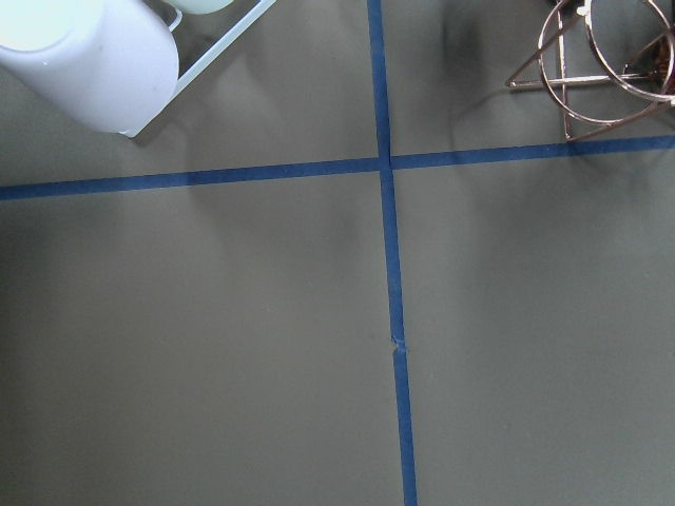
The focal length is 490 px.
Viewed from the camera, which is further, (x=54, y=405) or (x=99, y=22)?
(x=54, y=405)

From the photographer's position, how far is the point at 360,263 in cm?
36.3

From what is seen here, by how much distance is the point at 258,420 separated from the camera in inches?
14.49

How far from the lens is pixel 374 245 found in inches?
14.29

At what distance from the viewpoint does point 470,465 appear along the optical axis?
1.219ft

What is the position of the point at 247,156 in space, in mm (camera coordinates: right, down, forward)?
(-66, -73, 359)

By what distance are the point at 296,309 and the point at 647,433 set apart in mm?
283

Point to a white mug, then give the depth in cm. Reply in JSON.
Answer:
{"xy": [90, 58], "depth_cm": 21.5}

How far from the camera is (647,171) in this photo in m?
0.362

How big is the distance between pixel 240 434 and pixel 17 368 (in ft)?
0.570

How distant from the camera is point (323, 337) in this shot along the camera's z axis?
0.366m

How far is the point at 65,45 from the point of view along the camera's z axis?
202mm

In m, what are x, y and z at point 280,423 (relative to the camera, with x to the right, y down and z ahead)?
(-0.044, 0.126, 0.368)

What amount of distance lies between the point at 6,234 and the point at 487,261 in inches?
13.98

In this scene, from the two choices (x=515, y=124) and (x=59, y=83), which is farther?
(x=515, y=124)

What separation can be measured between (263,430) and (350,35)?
299 mm

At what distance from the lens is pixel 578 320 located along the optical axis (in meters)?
0.367
